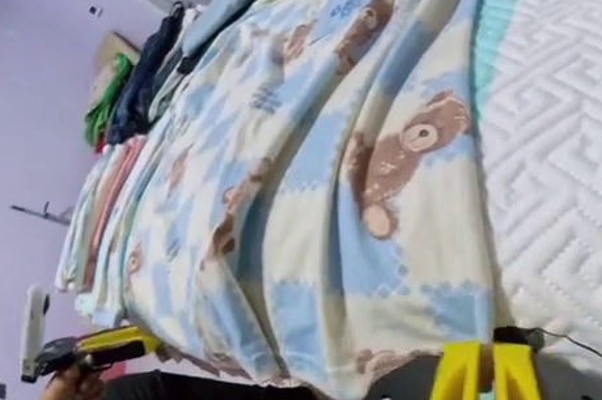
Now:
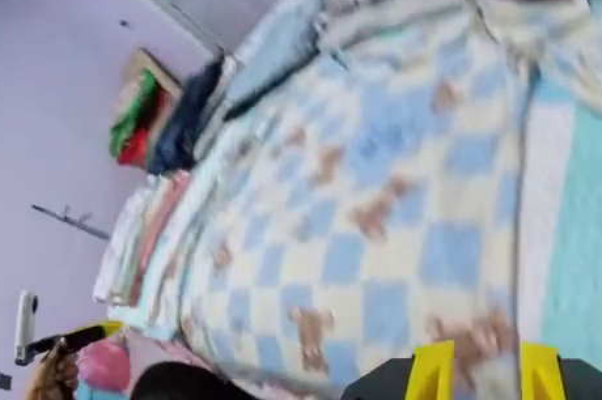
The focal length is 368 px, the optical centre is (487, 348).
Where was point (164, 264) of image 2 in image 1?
[110, 238]
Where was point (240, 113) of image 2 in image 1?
[196, 58]
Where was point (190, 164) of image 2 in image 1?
[145, 126]
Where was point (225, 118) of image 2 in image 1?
[181, 68]
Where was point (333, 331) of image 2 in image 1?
[268, 276]
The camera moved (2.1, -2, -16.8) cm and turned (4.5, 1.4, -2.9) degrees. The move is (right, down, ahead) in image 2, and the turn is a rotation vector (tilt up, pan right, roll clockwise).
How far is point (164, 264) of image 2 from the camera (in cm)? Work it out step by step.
In image 1: (110, 238)
Lens distortion: too large to triangulate
Depth: about 60.1 cm
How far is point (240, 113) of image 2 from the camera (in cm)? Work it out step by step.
In image 1: (196, 58)
Lens distortion: too large to triangulate
Depth: about 67.1 cm
